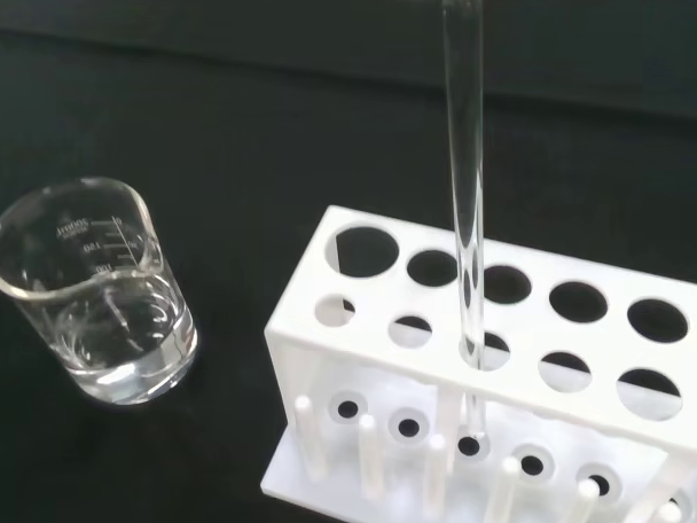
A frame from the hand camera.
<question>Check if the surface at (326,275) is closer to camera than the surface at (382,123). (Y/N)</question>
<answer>Y.</answer>
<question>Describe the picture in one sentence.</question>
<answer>A clear tube stands in a white test tube rack on a dark surface, with a glass beaker of clear liquid to the left.</answer>
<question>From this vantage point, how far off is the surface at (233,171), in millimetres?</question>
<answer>463mm from the camera.</answer>
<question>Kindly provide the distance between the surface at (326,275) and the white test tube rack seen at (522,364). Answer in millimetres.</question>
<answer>Close to 86mm.</answer>
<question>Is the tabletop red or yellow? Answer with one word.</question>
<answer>Black</answer>
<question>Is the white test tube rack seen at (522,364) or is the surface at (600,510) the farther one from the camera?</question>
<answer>The surface at (600,510) sits farther back.</answer>
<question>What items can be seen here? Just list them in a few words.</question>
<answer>Beaker, test tube rack, clear tube</answer>
